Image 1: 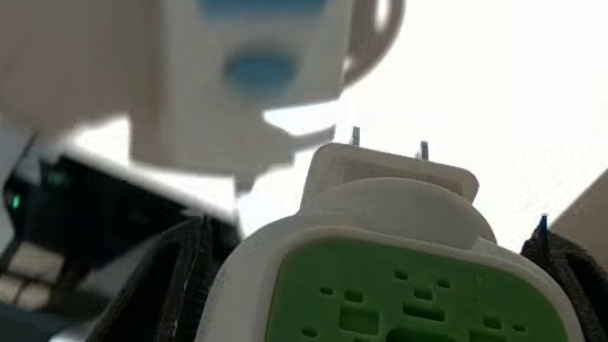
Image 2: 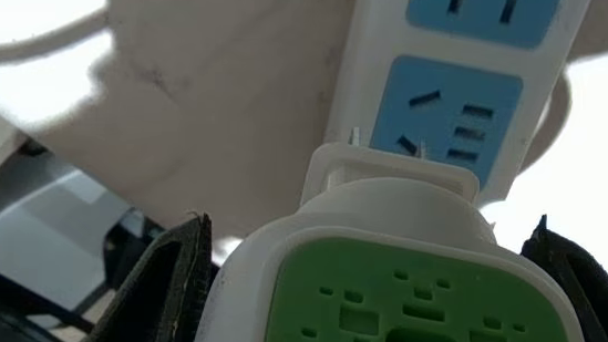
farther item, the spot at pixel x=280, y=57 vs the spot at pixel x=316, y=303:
the spot at pixel x=280, y=57
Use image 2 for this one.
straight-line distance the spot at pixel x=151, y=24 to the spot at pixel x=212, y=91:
1.0 inches
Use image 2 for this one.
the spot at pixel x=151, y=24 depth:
8.0 inches
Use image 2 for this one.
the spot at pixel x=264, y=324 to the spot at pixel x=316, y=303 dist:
0.3 inches
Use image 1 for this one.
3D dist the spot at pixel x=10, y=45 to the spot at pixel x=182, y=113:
2.2 inches
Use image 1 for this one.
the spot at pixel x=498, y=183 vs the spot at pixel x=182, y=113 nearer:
the spot at pixel x=182, y=113
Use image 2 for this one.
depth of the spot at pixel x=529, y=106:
7.2 inches
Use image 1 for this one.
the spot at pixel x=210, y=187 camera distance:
10.0 inches
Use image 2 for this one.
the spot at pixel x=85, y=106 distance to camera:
8.4 inches
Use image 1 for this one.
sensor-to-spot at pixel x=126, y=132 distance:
9.3 inches
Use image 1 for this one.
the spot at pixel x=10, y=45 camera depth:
8.4 inches
